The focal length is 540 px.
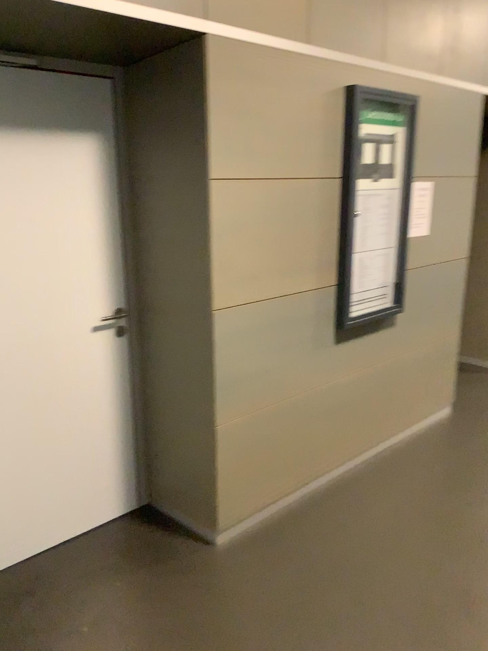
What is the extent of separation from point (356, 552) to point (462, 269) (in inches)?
70.1

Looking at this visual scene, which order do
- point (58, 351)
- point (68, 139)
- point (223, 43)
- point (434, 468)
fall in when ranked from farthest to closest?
1. point (434, 468)
2. point (58, 351)
3. point (68, 139)
4. point (223, 43)

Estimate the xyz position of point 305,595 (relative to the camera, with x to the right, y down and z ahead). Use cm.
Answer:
(24, 109, 213)

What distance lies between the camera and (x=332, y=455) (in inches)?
118

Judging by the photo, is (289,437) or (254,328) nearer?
(254,328)

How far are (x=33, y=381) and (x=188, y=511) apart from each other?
0.92m

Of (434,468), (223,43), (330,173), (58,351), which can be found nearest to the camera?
(223,43)

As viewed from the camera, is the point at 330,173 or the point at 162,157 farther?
the point at 330,173

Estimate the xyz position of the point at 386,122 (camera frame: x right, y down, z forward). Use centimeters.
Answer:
(70, -96, 266)

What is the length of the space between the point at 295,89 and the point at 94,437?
1764 mm

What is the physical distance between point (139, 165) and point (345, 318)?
121cm

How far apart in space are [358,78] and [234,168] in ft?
3.13

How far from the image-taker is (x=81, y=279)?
7.54 ft

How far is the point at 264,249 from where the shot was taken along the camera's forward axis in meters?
2.30

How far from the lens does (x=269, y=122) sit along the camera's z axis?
86.8 inches

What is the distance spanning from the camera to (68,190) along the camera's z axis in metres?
2.19

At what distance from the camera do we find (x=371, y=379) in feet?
9.87

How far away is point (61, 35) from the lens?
5.88ft

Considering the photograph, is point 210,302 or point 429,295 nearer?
point 210,302

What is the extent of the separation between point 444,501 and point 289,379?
1042mm

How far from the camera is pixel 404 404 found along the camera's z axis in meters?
3.32

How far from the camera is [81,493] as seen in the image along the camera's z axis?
2.48 metres

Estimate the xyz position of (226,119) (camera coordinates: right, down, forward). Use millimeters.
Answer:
(-63, -747, 2037)
